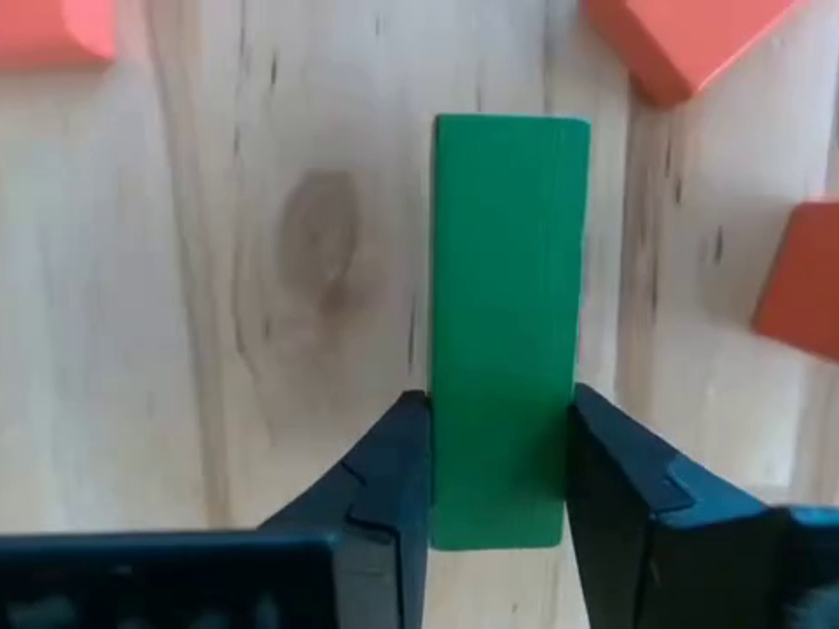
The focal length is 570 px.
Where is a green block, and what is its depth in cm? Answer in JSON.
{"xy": [507, 158], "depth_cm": 9.4}
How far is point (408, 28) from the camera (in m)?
0.119
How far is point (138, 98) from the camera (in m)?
0.120
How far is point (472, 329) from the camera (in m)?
0.098
